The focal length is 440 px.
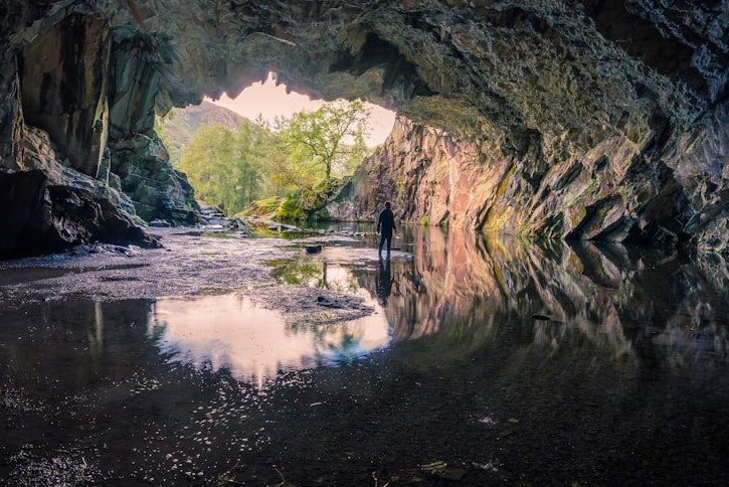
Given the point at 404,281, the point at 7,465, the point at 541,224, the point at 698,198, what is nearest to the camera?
the point at 7,465

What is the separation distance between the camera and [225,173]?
6306 cm

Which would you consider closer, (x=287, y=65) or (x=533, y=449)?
(x=533, y=449)

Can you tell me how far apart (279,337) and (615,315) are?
4.65 meters

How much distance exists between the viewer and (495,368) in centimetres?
392

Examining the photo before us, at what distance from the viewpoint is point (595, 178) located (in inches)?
880

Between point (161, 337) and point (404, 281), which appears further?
point (404, 281)

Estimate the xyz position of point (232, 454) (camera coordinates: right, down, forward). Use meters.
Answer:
(-0.72, 1.14, 2.46)

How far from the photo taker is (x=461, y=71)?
2203 cm

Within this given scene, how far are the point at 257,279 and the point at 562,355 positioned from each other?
18.0ft

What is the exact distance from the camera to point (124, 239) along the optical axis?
1331 centimetres

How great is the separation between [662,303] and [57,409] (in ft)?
26.0

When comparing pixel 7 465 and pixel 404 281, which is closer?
pixel 7 465

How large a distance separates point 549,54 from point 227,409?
1791 cm

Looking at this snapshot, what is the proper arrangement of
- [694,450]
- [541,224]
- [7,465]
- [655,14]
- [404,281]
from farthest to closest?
1. [541,224]
2. [655,14]
3. [404,281]
4. [694,450]
5. [7,465]

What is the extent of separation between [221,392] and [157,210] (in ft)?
82.7

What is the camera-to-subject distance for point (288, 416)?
292 cm

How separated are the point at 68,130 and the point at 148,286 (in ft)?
43.7

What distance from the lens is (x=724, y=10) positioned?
11.0 metres

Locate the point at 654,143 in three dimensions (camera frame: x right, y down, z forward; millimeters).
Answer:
(11459, -4008, 17453)

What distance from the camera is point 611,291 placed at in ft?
27.1

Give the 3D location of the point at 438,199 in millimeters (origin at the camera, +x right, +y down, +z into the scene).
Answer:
(7261, -4401, 43160)

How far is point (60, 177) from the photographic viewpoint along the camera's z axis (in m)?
13.5
